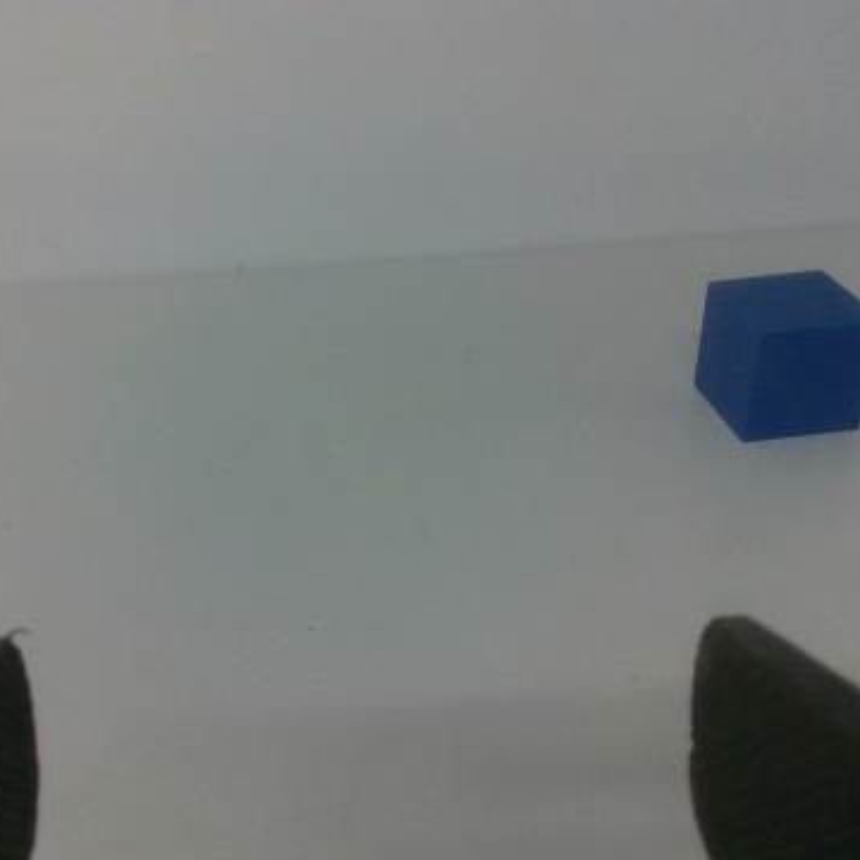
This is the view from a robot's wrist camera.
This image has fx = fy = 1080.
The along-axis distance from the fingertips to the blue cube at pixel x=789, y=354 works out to 298 mm.
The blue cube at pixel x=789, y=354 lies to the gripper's right.
